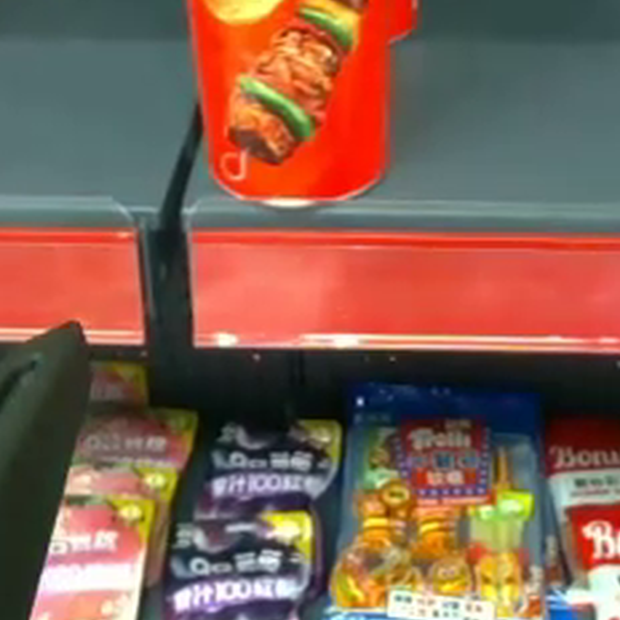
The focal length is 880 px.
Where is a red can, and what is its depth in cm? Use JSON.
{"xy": [297, 49], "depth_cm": 26.3}
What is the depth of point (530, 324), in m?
0.300
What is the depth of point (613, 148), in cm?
32.8
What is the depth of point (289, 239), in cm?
29.6
